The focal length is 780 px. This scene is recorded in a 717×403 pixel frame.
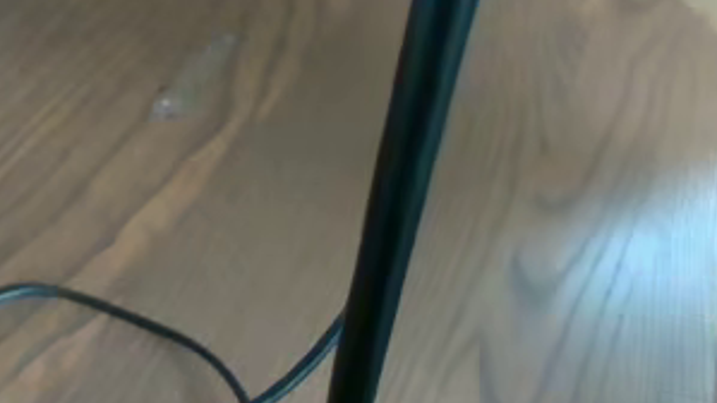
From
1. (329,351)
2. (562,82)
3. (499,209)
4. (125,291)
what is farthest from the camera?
(562,82)

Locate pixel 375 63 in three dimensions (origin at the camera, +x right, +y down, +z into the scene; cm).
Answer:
(1.1, -9.3, 52.8)

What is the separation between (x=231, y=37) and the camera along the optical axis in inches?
18.52

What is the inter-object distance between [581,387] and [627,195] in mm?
187

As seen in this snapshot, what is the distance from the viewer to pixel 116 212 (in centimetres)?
37.6

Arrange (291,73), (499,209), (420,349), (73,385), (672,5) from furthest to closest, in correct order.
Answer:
(672,5) → (499,209) → (291,73) → (420,349) → (73,385)

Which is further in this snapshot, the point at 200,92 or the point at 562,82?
the point at 562,82

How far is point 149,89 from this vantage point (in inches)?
16.52

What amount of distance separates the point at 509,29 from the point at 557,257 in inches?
8.06

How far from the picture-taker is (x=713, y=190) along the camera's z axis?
0.682 m

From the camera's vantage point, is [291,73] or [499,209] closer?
[291,73]

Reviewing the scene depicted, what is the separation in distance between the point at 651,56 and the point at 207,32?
46.1 cm

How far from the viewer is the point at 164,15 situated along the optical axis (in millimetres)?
450

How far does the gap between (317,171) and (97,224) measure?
0.137 meters

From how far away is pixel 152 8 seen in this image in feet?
1.471

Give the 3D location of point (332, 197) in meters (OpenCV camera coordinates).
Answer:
(-0.016, -0.002, 0.453)

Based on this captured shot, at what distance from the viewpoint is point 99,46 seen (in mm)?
416

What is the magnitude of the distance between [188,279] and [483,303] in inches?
7.39

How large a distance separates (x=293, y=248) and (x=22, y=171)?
14.3 cm

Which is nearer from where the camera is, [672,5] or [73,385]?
[73,385]

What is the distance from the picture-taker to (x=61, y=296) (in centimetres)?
34.1

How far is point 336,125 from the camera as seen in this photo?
0.480 metres

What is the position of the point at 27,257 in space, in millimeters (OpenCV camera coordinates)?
(-148, 25, 342)
